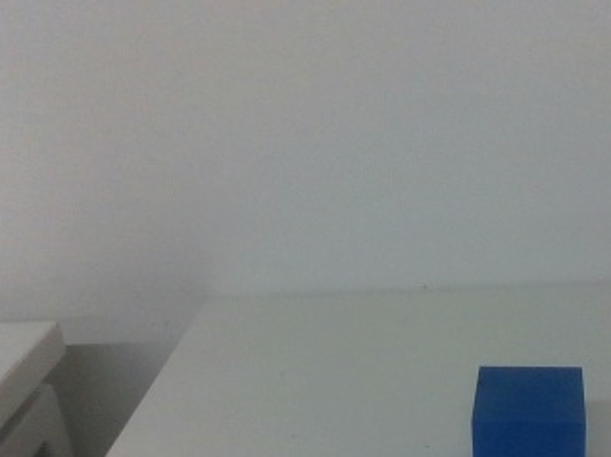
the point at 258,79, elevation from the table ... 16.4cm.
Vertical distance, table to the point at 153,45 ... 19.0cm.
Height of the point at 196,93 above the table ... 15.7cm.
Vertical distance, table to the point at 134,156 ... 11.7cm.
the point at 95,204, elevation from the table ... 8.4cm.
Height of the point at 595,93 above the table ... 13.9cm.
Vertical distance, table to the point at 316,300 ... 0.0cm.
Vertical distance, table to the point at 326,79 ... 16.1cm.
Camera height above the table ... 25.8cm.
